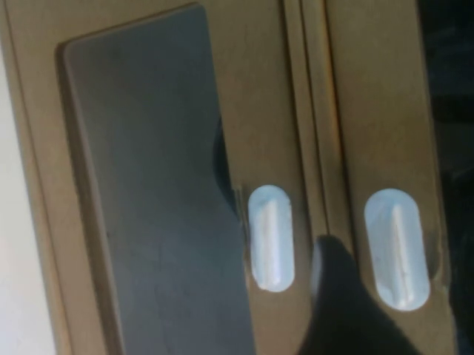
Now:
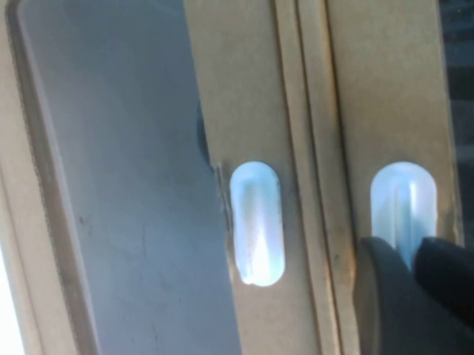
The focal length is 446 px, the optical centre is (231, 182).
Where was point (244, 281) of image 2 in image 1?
[259, 287]
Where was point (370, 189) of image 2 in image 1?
[364, 210]
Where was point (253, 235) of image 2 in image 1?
[268, 248]
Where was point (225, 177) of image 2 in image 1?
[244, 198]
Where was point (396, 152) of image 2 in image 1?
[389, 180]
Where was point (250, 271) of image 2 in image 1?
[265, 279]
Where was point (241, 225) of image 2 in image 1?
[257, 239]
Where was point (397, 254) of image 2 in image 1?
on the gripper
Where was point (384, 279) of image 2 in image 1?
on the gripper
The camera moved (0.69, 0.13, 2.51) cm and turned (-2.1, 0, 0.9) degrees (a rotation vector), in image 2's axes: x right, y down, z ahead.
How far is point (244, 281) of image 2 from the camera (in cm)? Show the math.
In image 1: (259, 287)
Lens distortion: small
Without the rotation = (259, 287) rotated by (2.1, 0, -0.9) degrees = (260, 269)
Parallax in x = 260 - 244 = 16 px
Pixels from centre = 260 - 231 = 29 px
Depth = (focal length × move right - pixels from centre × move ahead) / parallax = (446 × 0.69 - 29 × 2.51) / 16 = (307.74 - 72.79) / 16 = 234.95 / 16 = 14.7 cm
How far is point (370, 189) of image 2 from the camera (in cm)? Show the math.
In image 1: (364, 210)
Lens distortion: small
Without the rotation = (364, 210) rotated by (2.1, 0, -0.9) degrees = (364, 192)
Parallax in x = 364 - 370 = -6 px, too small to triangulate
Depth ≈ 12.5 cm
